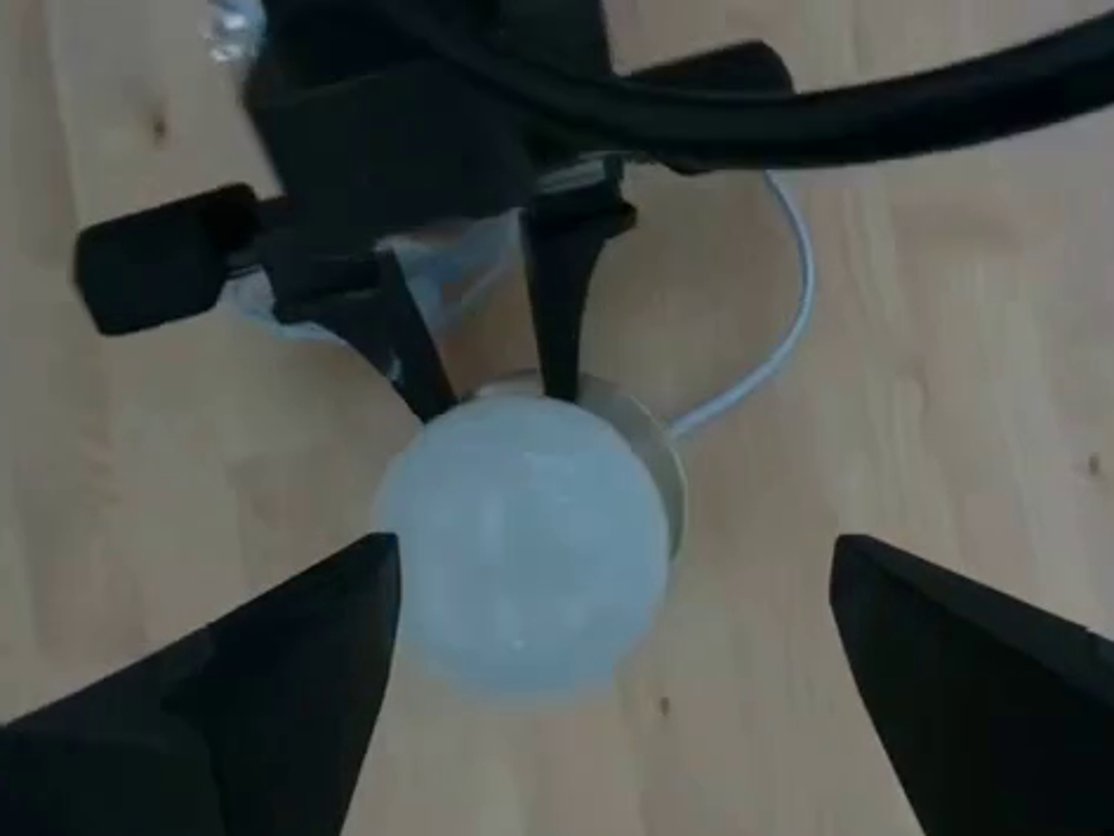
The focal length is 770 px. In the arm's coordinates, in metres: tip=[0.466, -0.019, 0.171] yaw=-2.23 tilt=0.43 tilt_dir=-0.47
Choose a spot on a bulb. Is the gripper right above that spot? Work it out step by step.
Bulb: pixel (526, 542)
Going straight down, the gripper lands at: (611, 532)
Error right in the picture: about -0.017 m
Error up in the picture: about -0.002 m
Picture right, in the arm's axes = (cos(yaw), sin(yaw)) = (cos(-2.23), sin(-2.23)) = (-0.612, -0.790)
Picture up, in the arm's axes = (-sin(yaw), cos(yaw)) = (0.790, -0.612)
Move = error right * picture right + error up * picture up = -0.017 * (-0.612, -0.790) + (-0.002) * (0.790, -0.612) = (0.009, 0.015) m
Target = tip + move = (0.466, -0.019) + (0.009, 0.015) = (0.475, -0.004) m
Length of the move = sqrt(0.009^2 + 0.015^2) = 0.017 m
Lined up (within 0.02 m)? 0.017 < 0.02, so yes
